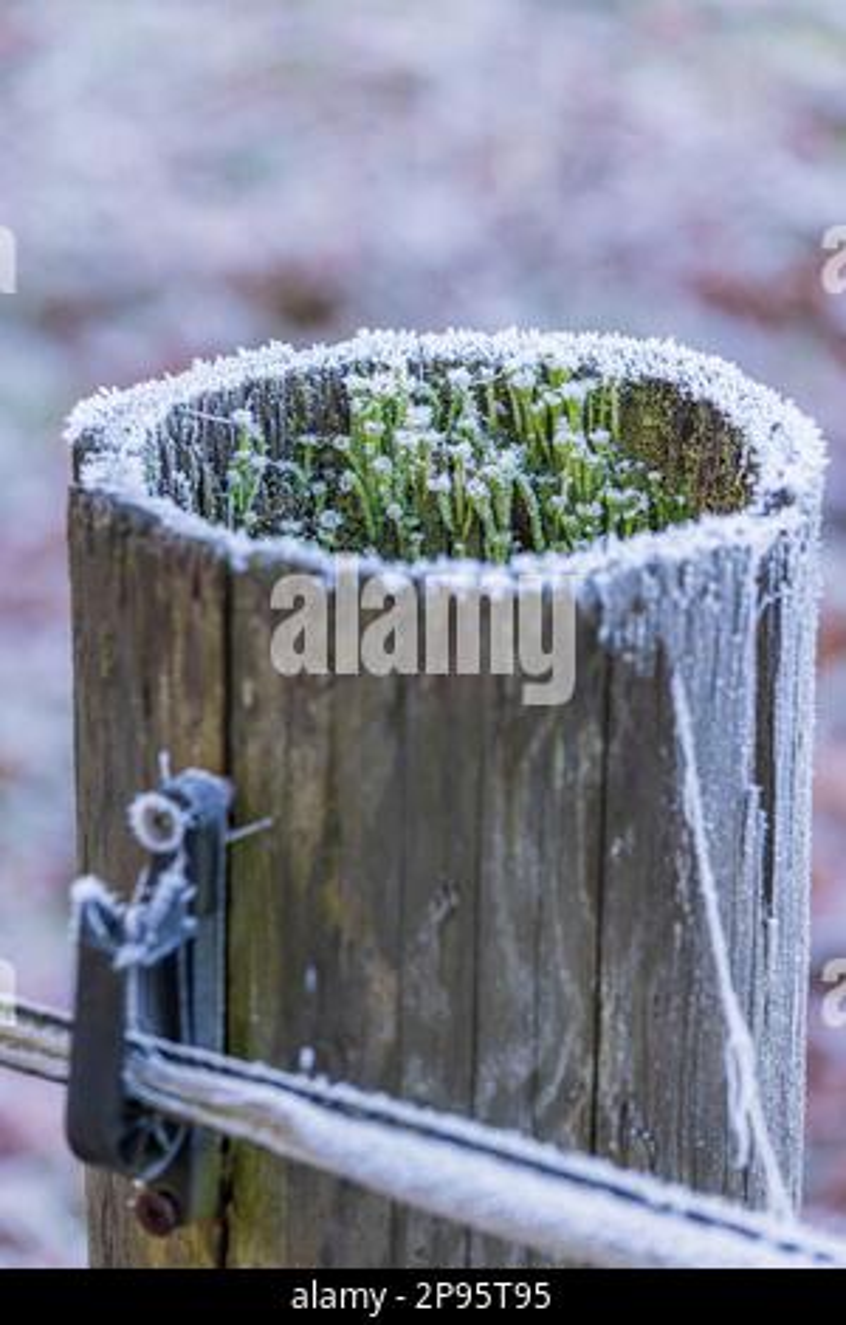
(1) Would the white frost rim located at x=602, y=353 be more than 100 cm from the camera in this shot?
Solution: No
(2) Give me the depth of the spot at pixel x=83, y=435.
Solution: Its depth is about 61.4 cm.
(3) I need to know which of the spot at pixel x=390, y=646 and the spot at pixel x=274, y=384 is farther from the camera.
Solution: The spot at pixel x=274, y=384.
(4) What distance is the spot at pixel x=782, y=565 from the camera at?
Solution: The camera is 58.0 cm from the spot at pixel x=782, y=565.
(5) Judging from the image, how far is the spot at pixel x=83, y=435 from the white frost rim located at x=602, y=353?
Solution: Estimated: 10.0 cm.
